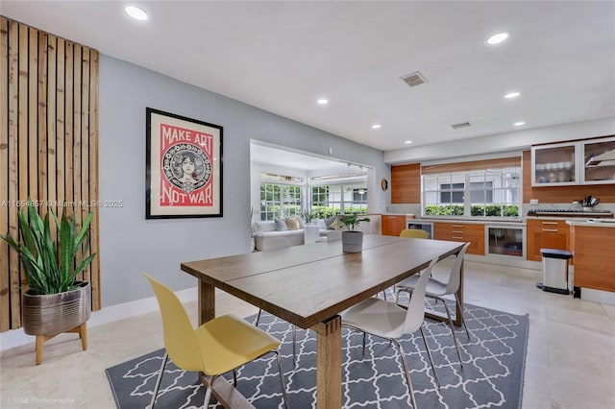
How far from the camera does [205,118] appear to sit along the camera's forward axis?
126 inches

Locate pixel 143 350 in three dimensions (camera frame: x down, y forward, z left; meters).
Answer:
(1.16, 2.06, 1.30)

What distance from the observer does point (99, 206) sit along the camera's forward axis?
2477 mm

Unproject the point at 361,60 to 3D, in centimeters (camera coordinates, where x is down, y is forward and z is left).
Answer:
(-138, 252, -52)

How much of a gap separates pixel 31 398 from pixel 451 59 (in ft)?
13.3

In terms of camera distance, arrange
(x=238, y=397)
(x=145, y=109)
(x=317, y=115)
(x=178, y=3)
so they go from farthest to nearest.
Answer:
1. (x=317, y=115)
2. (x=145, y=109)
3. (x=178, y=3)
4. (x=238, y=397)

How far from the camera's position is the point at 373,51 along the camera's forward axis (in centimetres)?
235

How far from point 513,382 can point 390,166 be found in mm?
5894

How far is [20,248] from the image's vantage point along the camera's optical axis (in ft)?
6.22

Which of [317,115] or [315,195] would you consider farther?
[315,195]

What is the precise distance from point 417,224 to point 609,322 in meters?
3.71

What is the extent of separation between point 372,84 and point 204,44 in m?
1.82

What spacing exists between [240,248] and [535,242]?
16.6ft

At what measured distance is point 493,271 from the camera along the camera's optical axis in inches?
180

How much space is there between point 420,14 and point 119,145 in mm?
2888

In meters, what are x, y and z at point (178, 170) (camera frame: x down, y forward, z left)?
(-0.39, 2.97, 1.47)

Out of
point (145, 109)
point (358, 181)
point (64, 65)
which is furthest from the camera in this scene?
point (358, 181)

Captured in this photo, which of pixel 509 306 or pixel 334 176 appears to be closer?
pixel 509 306

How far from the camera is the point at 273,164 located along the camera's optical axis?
916 cm

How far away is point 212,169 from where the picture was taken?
326 cm

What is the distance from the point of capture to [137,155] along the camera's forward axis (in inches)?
106

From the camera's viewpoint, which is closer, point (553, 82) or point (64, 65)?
point (64, 65)

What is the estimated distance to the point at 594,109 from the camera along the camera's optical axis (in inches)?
149
